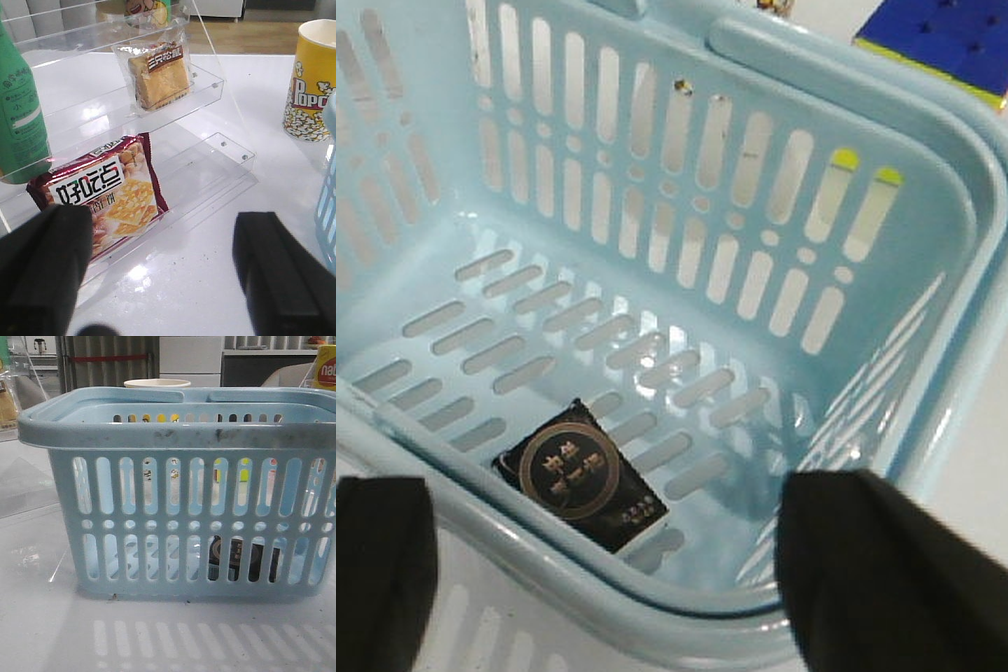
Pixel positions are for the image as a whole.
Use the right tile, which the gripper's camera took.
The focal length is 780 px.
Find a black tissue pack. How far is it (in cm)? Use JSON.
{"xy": [581, 472], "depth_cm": 37.1}
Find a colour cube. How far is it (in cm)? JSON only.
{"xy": [951, 29], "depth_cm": 45.6}
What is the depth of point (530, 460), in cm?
37.5
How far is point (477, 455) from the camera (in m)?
0.41
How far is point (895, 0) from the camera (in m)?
0.47
